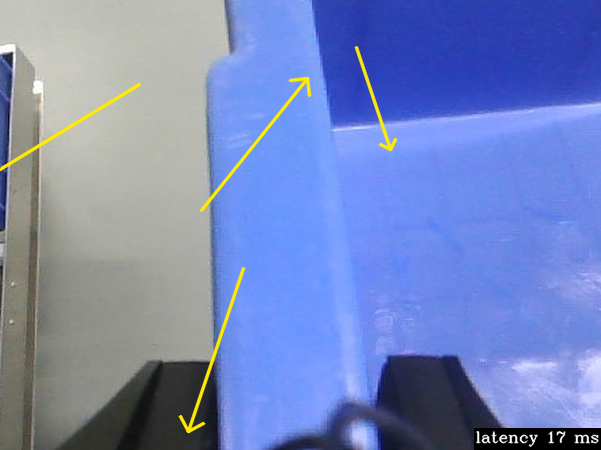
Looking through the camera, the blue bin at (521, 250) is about 29.1 cm away.
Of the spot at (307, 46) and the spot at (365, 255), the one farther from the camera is the spot at (365, 255).
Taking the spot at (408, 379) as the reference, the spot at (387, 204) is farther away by 20.4 cm.
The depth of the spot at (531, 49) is 27.5 cm.
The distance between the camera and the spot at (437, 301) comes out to 29.4 cm.
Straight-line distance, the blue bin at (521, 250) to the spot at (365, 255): 6.8 cm.
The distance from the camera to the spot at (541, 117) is 33.3 cm.
